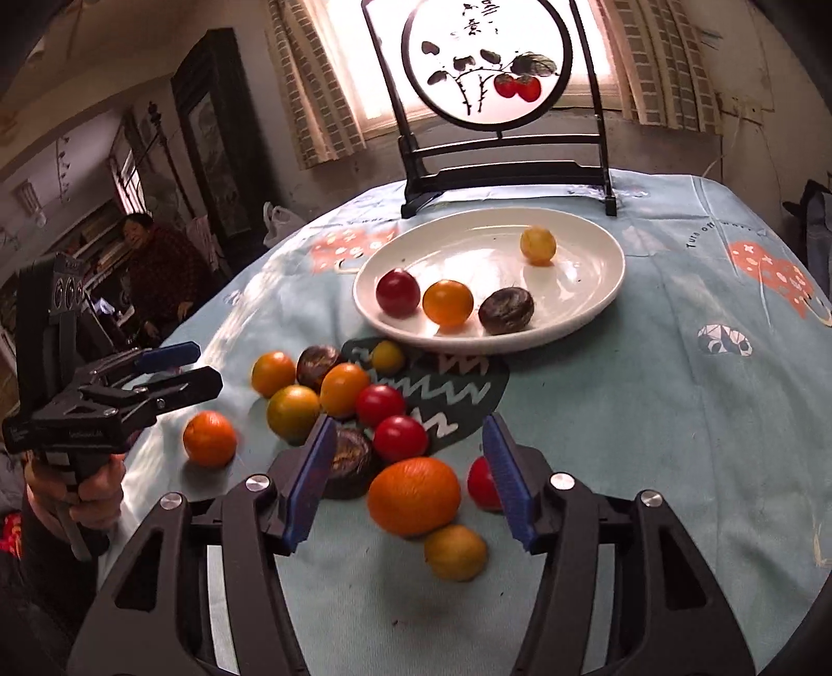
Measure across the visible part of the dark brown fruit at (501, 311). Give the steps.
Physical span ~ 4.2 cm
Opposite edges: (478, 315), (534, 306)
Apparent span = sqrt((534 - 478)**2 + (315 - 306)**2) = 57 px
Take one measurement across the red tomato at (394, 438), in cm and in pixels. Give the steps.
Physical span ~ 3.1 cm
Opposite edges: (373, 445), (425, 430)
Apparent span = sqrt((425 - 373)**2 + (445 - 430)**2) = 54 px
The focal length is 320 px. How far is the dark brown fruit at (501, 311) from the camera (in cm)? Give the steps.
Distance = focal length * physical span / apparent span = 320 * 4.2 / 57 = 23.6 cm
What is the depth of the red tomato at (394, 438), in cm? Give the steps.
Distance = focal length * physical span / apparent span = 320 * 3.1 / 54 = 18.4 cm
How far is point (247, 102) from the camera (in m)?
1.17
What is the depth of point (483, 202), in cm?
49.7
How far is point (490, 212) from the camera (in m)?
0.37
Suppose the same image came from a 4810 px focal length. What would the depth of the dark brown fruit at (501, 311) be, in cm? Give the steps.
Distance = focal length * physical span / apparent span = 4810 * 4.2 / 57 = 354.4 cm
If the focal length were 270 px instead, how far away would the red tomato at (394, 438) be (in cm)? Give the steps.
Distance = focal length * physical span / apparent span = 270 * 3.1 / 54 = 15.5 cm
